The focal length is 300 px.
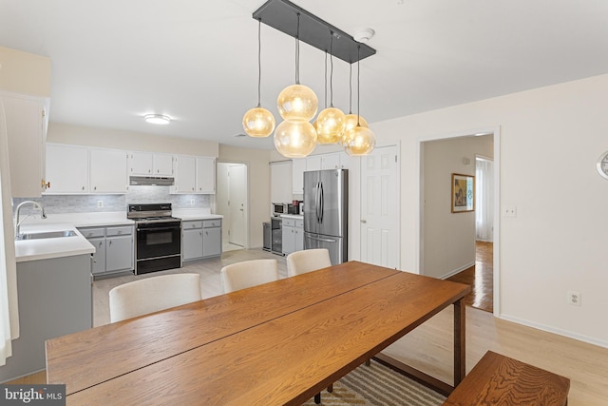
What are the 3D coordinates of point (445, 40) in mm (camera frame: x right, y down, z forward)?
(974, -1121, 2037)

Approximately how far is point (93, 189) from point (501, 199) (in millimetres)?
5664

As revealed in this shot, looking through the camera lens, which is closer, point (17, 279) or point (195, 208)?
point (17, 279)

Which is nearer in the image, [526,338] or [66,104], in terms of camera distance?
[526,338]

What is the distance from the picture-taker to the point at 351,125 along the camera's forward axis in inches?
81.2

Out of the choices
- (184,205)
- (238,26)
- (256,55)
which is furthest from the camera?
(184,205)

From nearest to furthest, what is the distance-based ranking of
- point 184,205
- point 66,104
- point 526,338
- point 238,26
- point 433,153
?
point 238,26
point 526,338
point 66,104
point 433,153
point 184,205

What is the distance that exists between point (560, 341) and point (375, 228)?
7.55ft

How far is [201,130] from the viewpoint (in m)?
4.89

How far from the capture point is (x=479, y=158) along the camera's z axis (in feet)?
18.5

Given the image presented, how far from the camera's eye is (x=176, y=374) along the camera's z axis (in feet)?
3.26

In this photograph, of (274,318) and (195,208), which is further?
(195,208)

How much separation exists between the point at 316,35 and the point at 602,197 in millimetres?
2843

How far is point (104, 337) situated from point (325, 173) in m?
4.11

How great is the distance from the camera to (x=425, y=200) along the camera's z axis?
13.5 feet

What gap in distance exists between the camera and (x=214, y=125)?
179 inches

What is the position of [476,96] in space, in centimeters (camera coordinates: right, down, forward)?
(186, -115, 319)

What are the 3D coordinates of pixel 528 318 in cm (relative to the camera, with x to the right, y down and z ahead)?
(229, 117, 301)

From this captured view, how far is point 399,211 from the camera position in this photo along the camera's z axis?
4.05 meters

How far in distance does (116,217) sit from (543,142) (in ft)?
19.7

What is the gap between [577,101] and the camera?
2709mm

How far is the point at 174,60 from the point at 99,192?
3408 mm

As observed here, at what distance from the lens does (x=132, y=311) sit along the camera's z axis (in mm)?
1531
